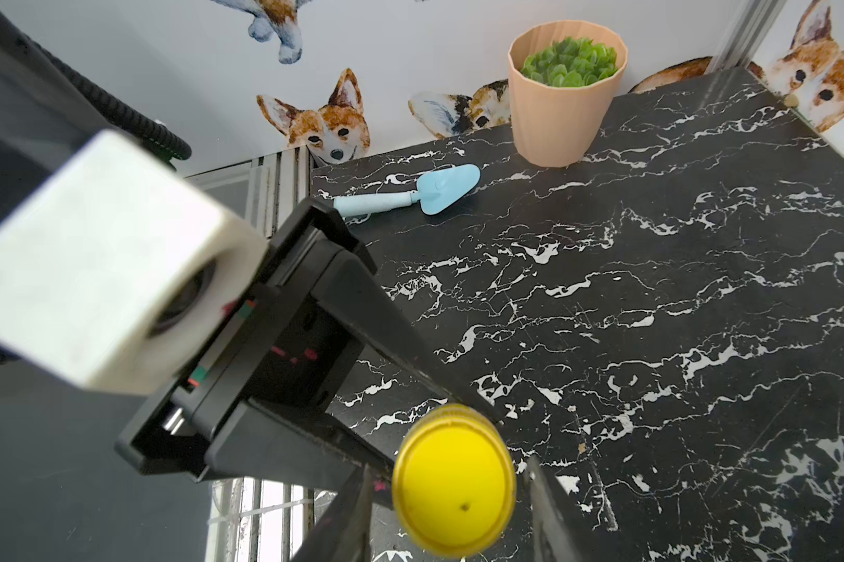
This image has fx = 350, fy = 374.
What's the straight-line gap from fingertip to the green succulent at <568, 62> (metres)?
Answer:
0.435 metres
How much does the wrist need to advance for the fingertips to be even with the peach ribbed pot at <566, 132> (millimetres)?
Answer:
395 millimetres
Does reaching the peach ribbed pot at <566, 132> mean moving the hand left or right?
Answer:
right
